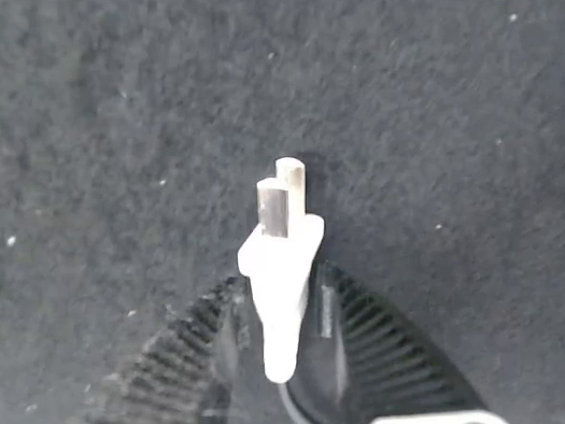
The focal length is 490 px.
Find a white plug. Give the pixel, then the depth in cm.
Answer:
(282, 236), 11.0 cm

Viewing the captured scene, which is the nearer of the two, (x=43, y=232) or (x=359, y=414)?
(x=359, y=414)

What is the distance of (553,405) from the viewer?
5.34 inches

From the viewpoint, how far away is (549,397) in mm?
135

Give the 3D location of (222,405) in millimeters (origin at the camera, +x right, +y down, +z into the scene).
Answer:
(-12, 39, 98)

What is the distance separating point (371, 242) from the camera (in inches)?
4.65

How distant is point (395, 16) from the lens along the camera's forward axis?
10.0 cm

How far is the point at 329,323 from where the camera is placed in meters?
0.11

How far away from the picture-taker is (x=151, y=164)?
0.365 ft

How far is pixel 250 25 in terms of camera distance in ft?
0.33

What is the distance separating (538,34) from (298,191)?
0.06 m

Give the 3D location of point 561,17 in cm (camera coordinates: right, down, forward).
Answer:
(5.8, -4.0, 10.0)

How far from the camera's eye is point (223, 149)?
11.0 centimetres

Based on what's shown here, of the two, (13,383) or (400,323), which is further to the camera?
(13,383)

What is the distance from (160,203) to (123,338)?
0.128 feet

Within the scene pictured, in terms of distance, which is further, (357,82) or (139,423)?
(357,82)

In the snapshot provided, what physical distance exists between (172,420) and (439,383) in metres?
0.05
